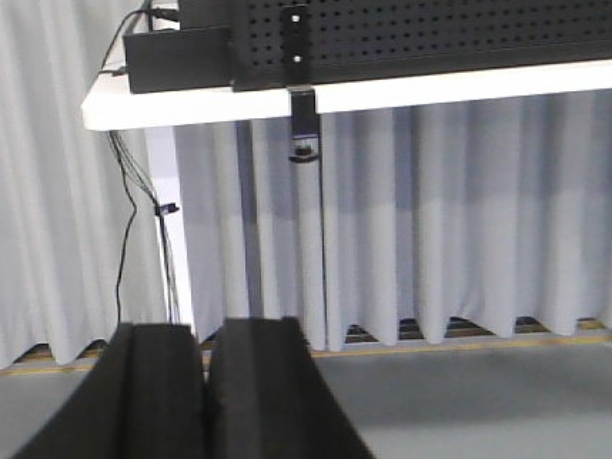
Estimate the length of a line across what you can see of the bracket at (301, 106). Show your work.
Actual span ≈ 18.0 cm
Endpoints: (294, 5), (306, 162)
Span in the image = √((306 − 294)² + (162 − 5)²) = 157 px
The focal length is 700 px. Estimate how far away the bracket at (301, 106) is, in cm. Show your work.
Distance = focal length × actual span ÷ span in the image = 700 × 18.0 ÷ 157 = 80.3 cm
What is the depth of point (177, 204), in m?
1.127
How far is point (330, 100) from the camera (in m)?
0.810
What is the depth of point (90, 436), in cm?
8.3
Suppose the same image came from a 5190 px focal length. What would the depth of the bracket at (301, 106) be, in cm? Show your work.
Distance = focal length × actual span ÷ span in the image = 5190 × 18.0 ÷ 157 = 595.0 cm
